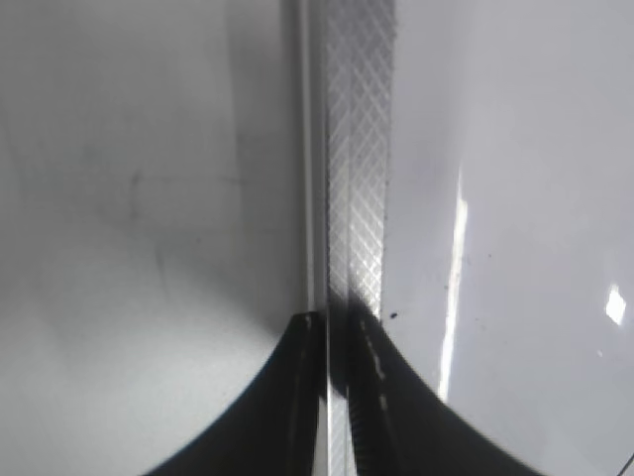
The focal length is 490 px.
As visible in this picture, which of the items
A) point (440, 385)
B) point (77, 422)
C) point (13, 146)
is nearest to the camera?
point (13, 146)

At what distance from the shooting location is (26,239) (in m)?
0.11

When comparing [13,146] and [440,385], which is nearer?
[13,146]

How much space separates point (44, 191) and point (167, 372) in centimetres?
5.9

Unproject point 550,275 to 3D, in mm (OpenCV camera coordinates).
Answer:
(78, 18, 163)

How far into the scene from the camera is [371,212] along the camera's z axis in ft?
0.43

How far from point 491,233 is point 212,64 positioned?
96mm

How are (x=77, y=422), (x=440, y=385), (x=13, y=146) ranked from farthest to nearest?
(x=440, y=385), (x=77, y=422), (x=13, y=146)

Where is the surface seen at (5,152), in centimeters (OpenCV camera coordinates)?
(-6.5, -1.4, 10.2)

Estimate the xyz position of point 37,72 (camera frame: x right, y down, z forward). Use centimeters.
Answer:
(-5.6, -3.0, 9.9)

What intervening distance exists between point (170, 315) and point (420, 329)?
0.08 metres

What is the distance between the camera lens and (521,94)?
5.39 inches

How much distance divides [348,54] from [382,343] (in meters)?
0.07

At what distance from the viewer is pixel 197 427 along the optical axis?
143 mm

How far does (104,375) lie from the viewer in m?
0.13

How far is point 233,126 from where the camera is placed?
0.12 metres

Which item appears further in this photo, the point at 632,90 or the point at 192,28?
the point at 632,90

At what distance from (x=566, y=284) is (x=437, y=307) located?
49 mm

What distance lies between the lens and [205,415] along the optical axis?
0.464 ft

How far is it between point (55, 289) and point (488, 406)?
0.474 feet

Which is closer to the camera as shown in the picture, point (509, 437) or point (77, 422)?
point (77, 422)

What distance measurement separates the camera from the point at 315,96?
0.12 m

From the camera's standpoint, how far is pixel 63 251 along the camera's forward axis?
11.6cm
